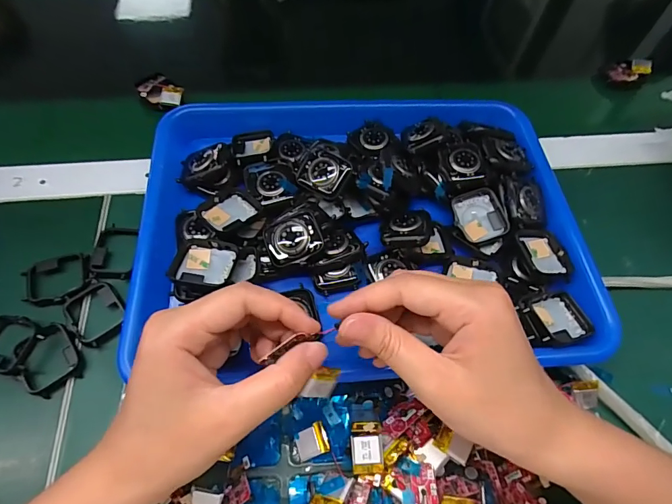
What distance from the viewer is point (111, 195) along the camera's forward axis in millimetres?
360

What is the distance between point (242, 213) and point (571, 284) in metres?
0.248

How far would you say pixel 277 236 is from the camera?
0.963ft

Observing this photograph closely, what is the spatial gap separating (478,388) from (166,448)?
142 millimetres

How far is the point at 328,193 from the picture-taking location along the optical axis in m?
0.318

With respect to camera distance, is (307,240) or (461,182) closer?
(307,240)

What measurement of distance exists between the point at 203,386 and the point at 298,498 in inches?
4.63

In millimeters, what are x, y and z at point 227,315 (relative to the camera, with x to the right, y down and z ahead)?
(-51, 29, 192)

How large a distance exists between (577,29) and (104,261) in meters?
1.826

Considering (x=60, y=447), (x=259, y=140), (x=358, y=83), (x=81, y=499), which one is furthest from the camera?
(x=358, y=83)

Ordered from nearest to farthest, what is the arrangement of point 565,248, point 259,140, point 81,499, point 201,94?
1. point 81,499
2. point 565,248
3. point 259,140
4. point 201,94

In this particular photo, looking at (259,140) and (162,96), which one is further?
(162,96)

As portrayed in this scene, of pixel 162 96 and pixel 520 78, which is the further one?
pixel 520 78

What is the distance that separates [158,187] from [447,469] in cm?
28.2

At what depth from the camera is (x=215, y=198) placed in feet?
1.021

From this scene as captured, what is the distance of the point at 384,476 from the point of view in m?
0.247

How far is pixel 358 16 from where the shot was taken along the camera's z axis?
6.436 feet

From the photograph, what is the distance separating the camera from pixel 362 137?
357 mm

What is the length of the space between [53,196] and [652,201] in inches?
20.82

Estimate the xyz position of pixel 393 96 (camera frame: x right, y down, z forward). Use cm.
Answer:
(30.6, -82.5, 217.2)

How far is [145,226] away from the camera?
0.980 feet

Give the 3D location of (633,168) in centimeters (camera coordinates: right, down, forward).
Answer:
(27.4, -7.7, 37.8)

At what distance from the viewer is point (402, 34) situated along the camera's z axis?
2006 mm
